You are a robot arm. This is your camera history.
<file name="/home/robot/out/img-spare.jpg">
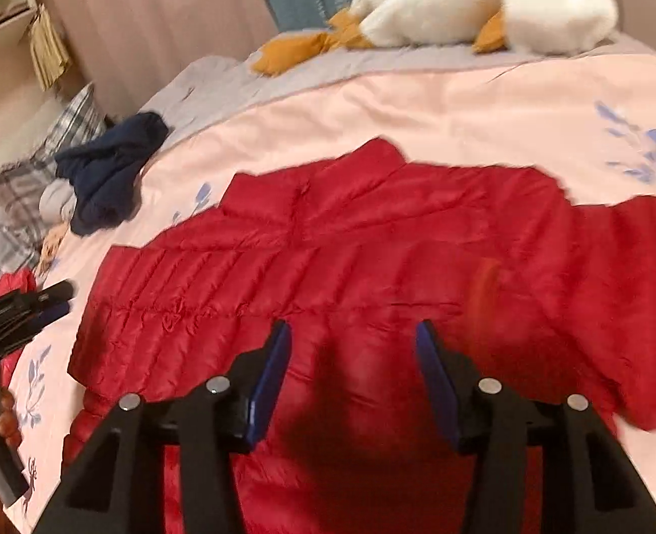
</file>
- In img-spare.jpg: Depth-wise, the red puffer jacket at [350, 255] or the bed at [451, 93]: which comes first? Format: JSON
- {"result": "red puffer jacket"}
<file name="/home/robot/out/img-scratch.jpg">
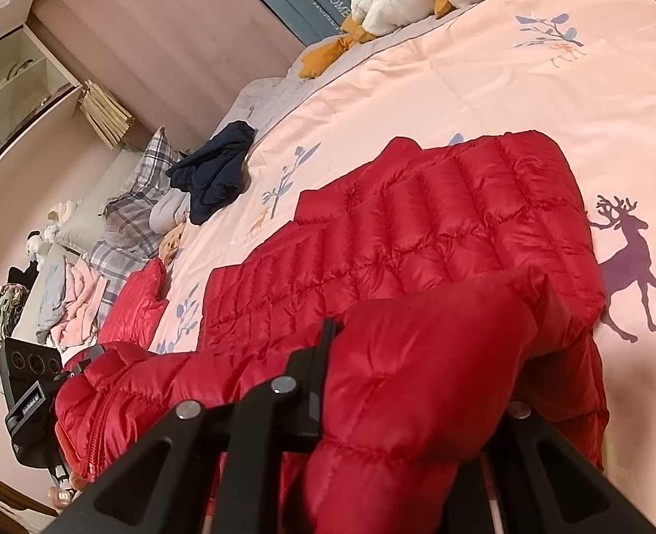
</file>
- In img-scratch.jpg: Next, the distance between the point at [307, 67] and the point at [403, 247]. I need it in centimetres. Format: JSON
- {"result_cm": 90.0}
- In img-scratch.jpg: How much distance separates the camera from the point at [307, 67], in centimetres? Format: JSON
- {"result_cm": 84.3}
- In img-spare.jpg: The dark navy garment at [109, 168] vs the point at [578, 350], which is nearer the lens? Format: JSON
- {"result": "point at [578, 350]"}
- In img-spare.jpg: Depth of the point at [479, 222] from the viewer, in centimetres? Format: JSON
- {"result_cm": 17.6}
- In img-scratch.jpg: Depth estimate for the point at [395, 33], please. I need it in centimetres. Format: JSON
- {"result_cm": 58.2}
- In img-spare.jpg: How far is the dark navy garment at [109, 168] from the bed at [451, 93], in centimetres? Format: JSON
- {"result_cm": 58.8}
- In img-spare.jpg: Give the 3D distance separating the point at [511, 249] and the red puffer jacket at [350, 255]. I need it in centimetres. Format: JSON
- {"result_cm": 10.0}
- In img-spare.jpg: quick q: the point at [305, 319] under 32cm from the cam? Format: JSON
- {"result": true}
